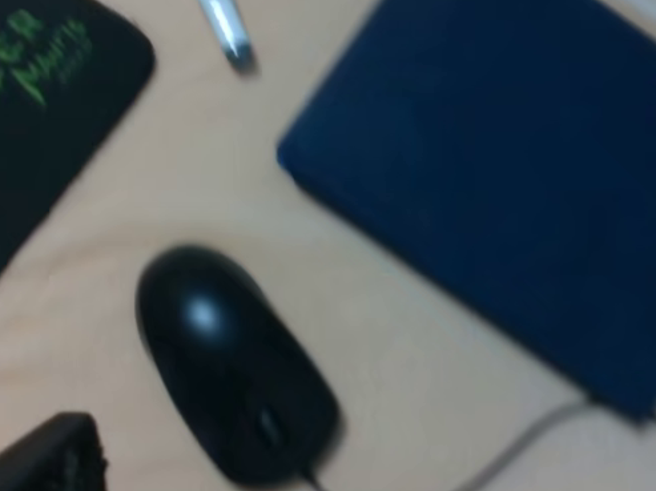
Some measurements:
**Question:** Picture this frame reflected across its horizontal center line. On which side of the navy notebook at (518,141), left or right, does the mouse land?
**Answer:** left

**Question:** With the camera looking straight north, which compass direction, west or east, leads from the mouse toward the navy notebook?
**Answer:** east

